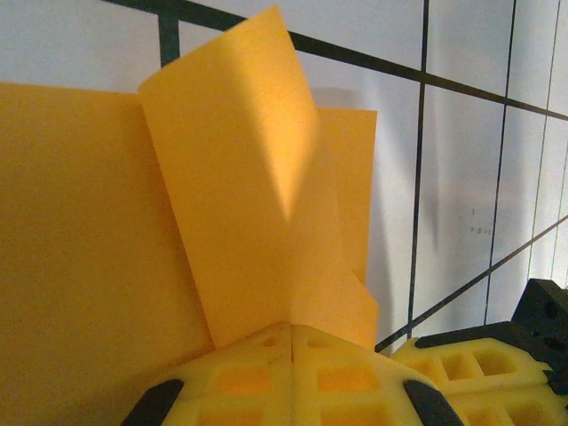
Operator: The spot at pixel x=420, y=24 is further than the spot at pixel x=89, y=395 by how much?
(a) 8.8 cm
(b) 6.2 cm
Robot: b
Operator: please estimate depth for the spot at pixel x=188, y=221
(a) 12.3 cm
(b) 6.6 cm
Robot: b
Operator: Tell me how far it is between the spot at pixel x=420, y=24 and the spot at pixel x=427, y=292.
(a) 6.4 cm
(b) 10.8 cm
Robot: b
